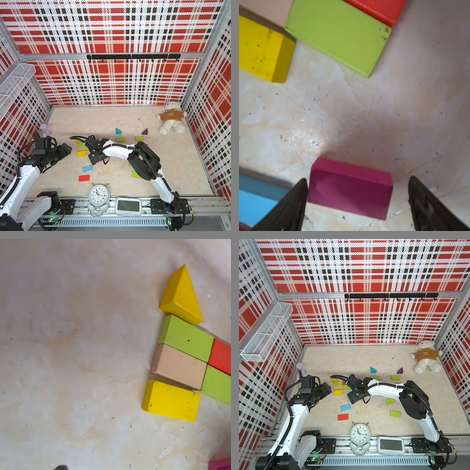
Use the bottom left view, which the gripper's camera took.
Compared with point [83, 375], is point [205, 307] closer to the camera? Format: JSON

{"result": false}

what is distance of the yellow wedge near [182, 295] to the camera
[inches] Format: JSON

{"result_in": 7.7}

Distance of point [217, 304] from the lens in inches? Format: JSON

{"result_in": 9.5}

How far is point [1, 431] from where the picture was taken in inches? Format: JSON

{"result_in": 7.0}

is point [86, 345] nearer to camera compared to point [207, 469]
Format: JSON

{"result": true}

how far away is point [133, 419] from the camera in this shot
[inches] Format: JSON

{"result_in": 8.1}

